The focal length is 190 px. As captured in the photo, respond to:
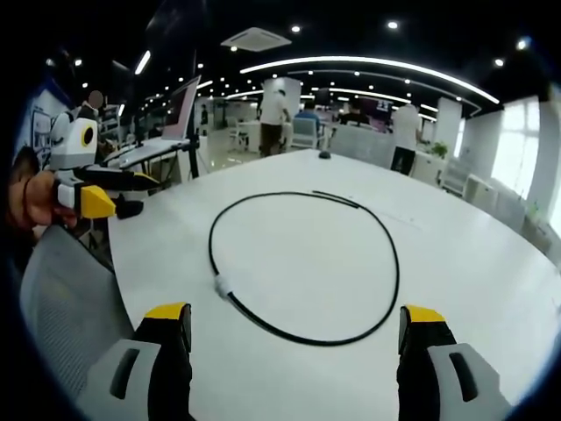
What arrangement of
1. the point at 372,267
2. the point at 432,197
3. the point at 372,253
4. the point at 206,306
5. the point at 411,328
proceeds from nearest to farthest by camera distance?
the point at 411,328, the point at 206,306, the point at 372,267, the point at 372,253, the point at 432,197

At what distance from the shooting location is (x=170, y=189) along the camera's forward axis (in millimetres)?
541

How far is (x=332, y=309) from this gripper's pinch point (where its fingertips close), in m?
0.14

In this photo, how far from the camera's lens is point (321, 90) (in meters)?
3.19

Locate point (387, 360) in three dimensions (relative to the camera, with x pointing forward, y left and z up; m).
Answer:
(0.155, -0.123, -0.176)

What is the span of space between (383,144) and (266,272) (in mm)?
1142

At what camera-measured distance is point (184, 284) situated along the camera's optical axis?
0.24 meters

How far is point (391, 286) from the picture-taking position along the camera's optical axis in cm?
26.4

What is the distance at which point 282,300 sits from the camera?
0.24 metres

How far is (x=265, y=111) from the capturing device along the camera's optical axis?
11.397 ft

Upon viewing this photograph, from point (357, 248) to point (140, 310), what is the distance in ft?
1.30

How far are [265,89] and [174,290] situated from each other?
6.23m

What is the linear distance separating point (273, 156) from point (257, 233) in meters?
0.67

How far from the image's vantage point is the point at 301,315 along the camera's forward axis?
223 mm

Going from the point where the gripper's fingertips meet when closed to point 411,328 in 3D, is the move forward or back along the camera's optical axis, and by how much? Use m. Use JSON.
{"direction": "back", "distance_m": 0.073}

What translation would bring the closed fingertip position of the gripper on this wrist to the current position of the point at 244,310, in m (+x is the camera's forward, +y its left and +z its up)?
(0.093, 0.062, -0.059)

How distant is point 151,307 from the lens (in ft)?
0.64

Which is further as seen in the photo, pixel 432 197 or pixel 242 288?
pixel 432 197

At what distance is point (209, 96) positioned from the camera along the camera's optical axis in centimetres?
464.0

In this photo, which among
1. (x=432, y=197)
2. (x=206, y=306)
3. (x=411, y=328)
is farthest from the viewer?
(x=432, y=197)

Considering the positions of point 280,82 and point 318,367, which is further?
point 280,82

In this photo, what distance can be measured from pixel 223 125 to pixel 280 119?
9.313ft

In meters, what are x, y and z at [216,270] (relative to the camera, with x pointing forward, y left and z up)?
(0.272, 0.115, -0.082)

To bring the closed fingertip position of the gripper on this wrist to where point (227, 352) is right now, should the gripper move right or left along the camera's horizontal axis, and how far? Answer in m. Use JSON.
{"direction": "left", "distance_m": 0.075}

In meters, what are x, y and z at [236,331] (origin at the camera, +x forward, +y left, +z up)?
(0.194, 0.065, -0.139)

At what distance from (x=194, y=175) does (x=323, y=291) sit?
742mm

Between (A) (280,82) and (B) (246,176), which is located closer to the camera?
(B) (246,176)
